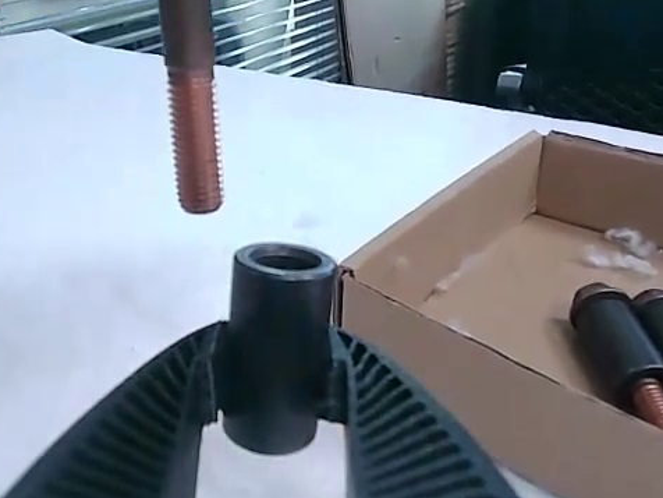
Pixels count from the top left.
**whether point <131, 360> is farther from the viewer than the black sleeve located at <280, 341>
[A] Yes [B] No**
A

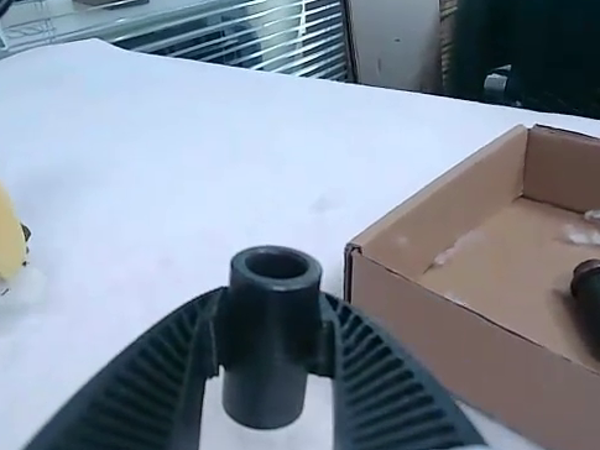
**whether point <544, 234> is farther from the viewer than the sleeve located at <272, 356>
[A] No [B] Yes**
B

